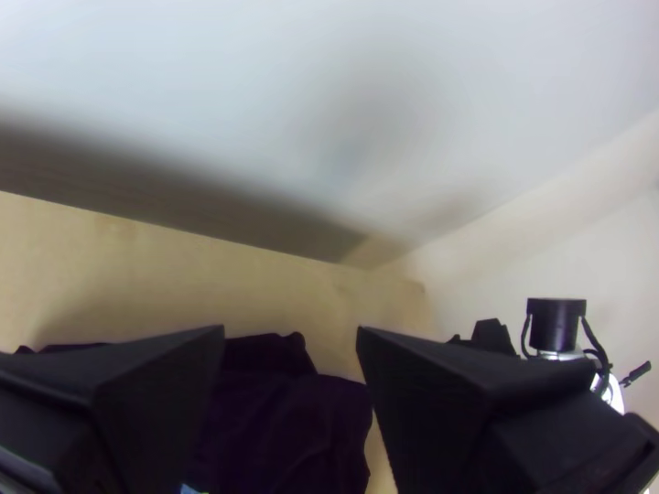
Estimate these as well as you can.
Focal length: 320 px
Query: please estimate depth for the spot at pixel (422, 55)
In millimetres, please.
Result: 356
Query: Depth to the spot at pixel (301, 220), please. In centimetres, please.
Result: 71.0
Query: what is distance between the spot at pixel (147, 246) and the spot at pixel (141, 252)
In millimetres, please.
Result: 10
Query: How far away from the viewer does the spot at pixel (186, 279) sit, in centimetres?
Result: 27.2
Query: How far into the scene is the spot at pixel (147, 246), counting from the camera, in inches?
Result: 10.0
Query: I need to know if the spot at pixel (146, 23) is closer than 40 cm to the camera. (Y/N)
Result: Y
